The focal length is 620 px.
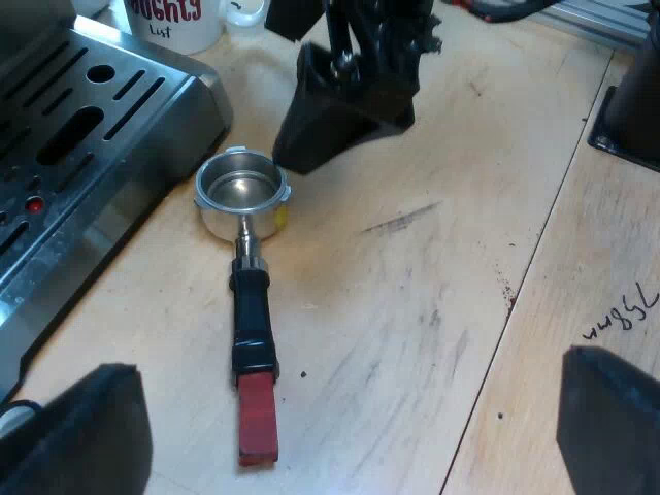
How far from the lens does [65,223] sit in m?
0.36

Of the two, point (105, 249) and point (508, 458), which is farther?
point (105, 249)

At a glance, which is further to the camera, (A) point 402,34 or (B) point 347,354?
(B) point 347,354

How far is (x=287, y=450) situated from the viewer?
0.35 metres

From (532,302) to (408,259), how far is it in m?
0.09

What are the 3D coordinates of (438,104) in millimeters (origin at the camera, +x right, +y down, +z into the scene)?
(84, -132, 523)

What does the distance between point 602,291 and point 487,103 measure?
190 millimetres

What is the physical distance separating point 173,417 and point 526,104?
1.233 feet

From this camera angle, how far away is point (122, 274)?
1.349 ft

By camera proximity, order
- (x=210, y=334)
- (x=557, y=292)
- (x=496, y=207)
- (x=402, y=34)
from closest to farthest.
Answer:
(x=402, y=34) < (x=210, y=334) < (x=557, y=292) < (x=496, y=207)

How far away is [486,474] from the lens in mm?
355

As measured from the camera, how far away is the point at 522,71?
553 millimetres

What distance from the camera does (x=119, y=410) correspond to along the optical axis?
0.347 ft

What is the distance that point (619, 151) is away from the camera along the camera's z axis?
0.50 metres

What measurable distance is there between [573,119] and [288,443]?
0.36 m

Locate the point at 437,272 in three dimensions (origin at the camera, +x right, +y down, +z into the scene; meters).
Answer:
(0.068, 0.007, 0.429)

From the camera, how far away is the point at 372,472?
35.2 centimetres
